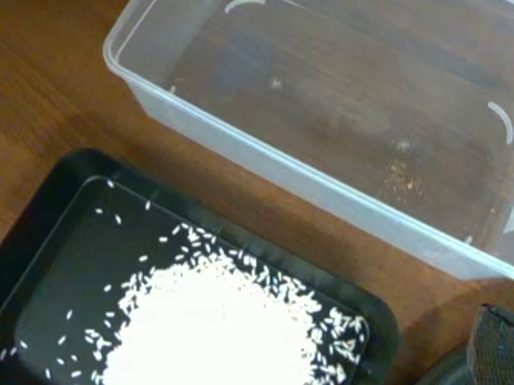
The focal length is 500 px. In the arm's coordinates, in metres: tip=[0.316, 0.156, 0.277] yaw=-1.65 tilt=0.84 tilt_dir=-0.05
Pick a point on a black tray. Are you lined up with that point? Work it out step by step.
Black tray: at (69, 253)
Where the gripper would land if it went straight down: (242, 351)
Error right in the image ≈ -0.135 m
Error up in the image ≈ 0.070 m
Image right, in the arm's axes = (cos(yaw), sin(yaw)) = (cos(-1.65), sin(-1.65)) = (-0.079, -0.997)
Image up, in the arm's axes = (-sin(yaw), cos(yaw)) = (0.997, -0.079)
Move = error right × image right + error up × image up = -0.135 × (-0.079, -0.997) + 0.070 × (0.997, -0.079) = (0.080, 0.129) m
New position = tip + move = (0.316, 0.156) + (0.080, 0.129) = (0.396, 0.285) m
Length of the move = √(0.080² + 0.129²) = 0.152 m
Lined up (within 0.02 m)? 0.152 ≥ 0.02, so no
